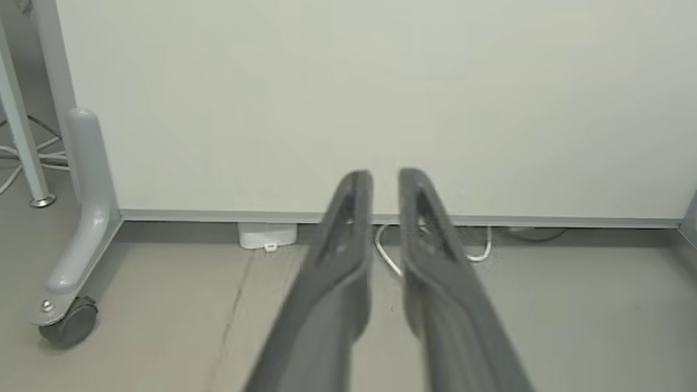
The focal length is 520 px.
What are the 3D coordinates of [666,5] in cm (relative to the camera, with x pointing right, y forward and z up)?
(42.2, 61.9, 25.2)

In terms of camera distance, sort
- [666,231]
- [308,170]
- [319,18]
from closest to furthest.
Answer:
1. [319,18]
2. [308,170]
3. [666,231]

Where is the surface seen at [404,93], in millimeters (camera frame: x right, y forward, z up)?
(78, 695, 141)

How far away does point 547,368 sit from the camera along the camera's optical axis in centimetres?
68.1

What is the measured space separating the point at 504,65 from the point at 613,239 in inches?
17.46

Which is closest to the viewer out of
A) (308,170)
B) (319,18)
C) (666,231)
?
(319,18)

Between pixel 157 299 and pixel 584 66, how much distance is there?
686 mm

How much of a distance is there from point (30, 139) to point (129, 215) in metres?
0.255

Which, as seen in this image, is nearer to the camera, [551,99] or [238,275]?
[551,99]

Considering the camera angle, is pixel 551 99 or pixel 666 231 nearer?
pixel 551 99

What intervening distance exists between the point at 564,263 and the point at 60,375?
744 mm

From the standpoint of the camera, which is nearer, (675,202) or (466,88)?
(466,88)

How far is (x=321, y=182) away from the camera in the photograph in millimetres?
778

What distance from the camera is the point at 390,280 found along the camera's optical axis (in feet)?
2.498

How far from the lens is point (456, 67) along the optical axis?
672mm

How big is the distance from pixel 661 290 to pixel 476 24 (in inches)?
21.18

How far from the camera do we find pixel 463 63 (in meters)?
0.668

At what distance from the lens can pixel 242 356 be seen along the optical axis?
69.3 cm

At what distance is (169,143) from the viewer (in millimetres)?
743

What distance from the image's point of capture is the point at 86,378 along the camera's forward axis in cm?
66.4

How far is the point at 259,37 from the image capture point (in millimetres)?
652

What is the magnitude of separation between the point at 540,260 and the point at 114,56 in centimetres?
71.2

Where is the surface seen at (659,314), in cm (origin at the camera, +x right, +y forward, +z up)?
(47.8, 75.6, -18.4)
